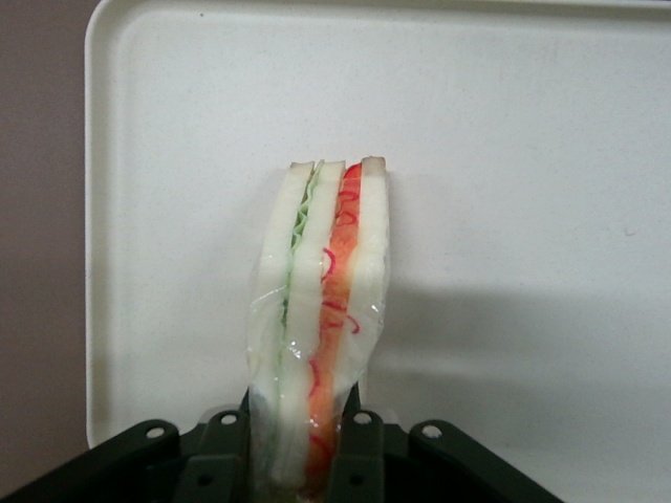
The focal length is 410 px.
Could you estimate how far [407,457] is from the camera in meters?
0.11

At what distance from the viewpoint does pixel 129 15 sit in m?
0.20

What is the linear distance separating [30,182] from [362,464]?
0.759 ft

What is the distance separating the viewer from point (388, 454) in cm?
10.8

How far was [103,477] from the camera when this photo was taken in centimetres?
9.3

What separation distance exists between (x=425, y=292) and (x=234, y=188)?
11.3cm

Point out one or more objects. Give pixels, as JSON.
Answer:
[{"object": "tray", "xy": [523, 157]}]

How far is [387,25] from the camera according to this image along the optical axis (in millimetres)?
201

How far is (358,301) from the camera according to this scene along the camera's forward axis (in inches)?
5.82

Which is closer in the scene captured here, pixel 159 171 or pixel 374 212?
pixel 374 212

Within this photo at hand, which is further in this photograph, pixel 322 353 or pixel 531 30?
pixel 531 30

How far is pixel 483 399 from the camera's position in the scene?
0.22 m

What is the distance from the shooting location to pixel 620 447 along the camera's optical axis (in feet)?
0.71

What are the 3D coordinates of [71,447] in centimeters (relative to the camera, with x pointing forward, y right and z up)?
(23.3, -15.4, -11.0)

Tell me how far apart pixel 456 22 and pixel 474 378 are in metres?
0.18

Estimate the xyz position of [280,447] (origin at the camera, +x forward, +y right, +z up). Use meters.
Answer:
(0.120, -0.017, -0.057)

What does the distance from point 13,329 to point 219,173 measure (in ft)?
0.49
